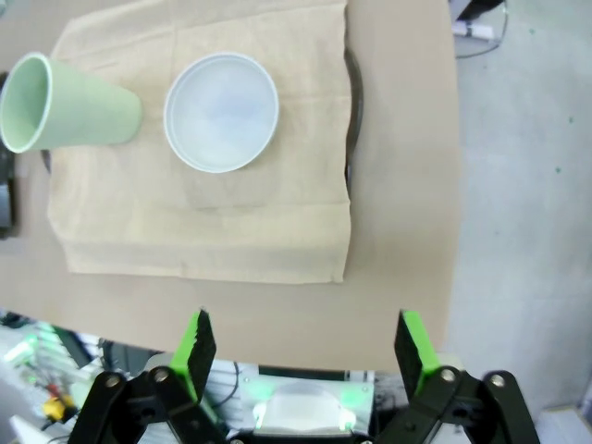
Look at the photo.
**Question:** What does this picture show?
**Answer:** It shows a view from above of a light green cup and a whitish bowl on a beige cloth, with two black and green gripper fingers at the bottom edge.

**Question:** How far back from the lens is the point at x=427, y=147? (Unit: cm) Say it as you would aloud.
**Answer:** Thirty-three centimetres.

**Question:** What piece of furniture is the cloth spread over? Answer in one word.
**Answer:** Table

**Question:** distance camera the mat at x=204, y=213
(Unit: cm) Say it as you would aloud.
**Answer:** Thirty-six centimetres.

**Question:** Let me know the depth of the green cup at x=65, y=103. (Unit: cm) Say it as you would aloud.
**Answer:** Twenty-two centimetres.

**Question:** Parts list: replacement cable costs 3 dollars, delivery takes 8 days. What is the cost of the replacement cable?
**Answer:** The replacement cable costs 3 dollars.

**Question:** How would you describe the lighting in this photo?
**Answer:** The lighting is bright, with the pale floor on the right looking washed out.

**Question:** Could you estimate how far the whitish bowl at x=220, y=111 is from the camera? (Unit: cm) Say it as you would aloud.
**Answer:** Thirty-four centimetres.

